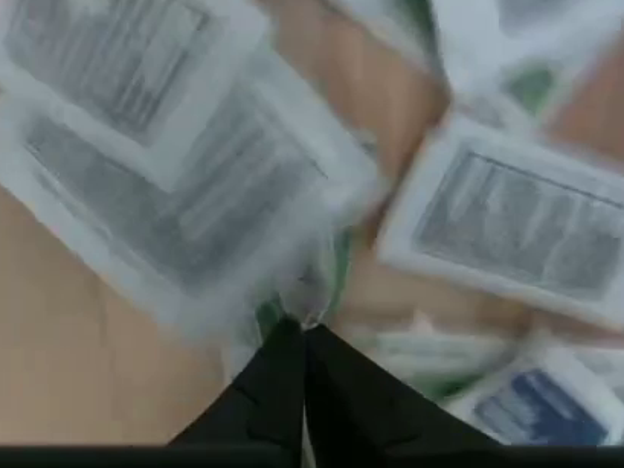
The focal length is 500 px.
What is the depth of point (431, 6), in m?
0.078
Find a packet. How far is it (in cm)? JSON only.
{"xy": [554, 232], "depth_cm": 9.9}
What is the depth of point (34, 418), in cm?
11.9
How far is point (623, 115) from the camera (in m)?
0.089
